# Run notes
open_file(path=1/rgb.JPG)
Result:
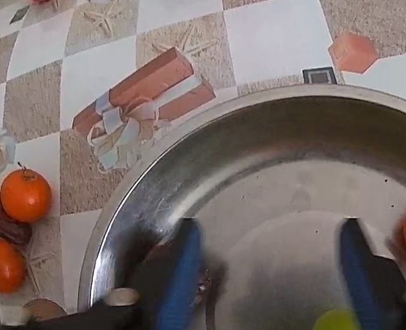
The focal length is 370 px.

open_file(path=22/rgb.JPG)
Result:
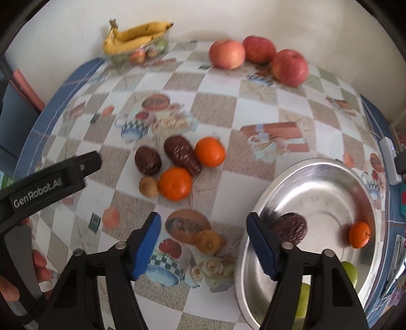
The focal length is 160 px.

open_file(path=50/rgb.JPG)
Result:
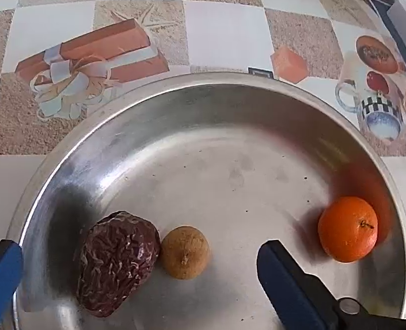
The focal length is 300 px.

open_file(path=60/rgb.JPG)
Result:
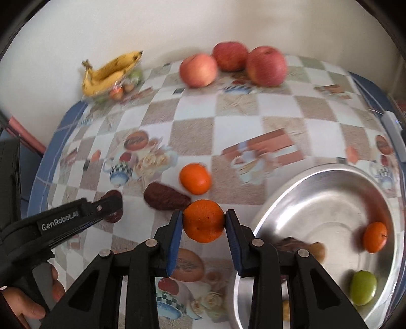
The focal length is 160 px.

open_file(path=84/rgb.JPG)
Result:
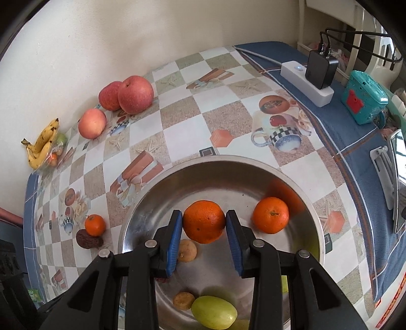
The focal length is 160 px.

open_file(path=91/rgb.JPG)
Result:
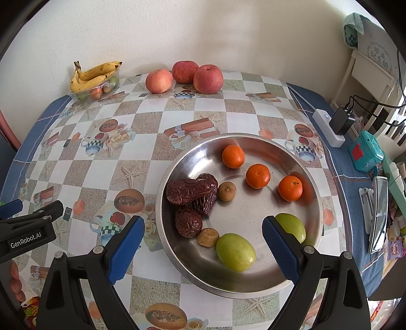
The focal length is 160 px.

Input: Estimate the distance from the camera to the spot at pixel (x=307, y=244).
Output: About 15.7 centimeters
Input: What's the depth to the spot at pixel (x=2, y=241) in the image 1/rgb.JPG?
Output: About 20.9 centimeters
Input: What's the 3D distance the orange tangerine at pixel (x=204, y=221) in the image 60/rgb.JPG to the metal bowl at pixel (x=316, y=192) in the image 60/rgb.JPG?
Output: About 12.5 centimeters
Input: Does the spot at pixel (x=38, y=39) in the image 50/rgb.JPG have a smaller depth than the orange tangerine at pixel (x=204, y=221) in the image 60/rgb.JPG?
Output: No
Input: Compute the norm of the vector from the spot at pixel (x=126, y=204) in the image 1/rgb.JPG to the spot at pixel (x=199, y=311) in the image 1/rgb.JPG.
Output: About 6.7 centimeters
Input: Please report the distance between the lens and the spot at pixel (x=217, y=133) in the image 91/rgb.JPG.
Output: About 26.7 centimeters
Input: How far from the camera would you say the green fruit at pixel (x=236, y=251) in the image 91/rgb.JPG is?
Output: About 14.3 centimeters
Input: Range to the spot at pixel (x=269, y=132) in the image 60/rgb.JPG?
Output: About 17.8 centimeters
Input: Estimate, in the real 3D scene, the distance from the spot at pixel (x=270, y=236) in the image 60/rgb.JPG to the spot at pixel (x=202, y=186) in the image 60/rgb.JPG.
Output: About 8.6 centimeters
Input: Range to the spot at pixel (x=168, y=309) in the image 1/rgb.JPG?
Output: About 8.3 centimeters
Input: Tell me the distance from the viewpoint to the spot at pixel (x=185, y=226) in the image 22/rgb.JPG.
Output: About 16.1 centimeters
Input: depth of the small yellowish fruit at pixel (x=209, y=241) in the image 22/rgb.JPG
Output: About 13.5 centimeters
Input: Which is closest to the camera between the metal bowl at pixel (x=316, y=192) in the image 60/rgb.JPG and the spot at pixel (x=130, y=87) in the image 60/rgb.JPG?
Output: The metal bowl at pixel (x=316, y=192) in the image 60/rgb.JPG
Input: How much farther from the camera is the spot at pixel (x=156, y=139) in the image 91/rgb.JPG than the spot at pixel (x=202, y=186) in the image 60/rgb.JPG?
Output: 10.7 centimeters
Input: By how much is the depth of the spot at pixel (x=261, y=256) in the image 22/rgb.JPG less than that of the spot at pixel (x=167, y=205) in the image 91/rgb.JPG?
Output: 10.3 centimeters
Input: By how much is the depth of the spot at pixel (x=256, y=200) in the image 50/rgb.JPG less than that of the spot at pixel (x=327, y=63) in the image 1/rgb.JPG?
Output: 2.8 centimeters
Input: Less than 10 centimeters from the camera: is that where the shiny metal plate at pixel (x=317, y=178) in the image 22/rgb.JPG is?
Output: No
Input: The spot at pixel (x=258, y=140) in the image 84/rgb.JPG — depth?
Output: About 19.1 centimeters
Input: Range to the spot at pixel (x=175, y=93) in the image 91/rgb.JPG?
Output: About 34.2 centimeters
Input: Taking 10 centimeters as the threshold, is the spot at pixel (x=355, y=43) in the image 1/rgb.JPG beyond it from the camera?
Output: Yes
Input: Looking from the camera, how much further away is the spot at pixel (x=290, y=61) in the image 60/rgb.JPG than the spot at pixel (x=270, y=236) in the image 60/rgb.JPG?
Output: About 10.5 centimeters
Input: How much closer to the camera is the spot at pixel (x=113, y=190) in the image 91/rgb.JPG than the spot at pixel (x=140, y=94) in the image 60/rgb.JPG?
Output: 8.3 centimeters
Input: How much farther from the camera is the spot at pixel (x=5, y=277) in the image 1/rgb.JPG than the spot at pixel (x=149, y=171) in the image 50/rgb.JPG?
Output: 3.5 centimeters
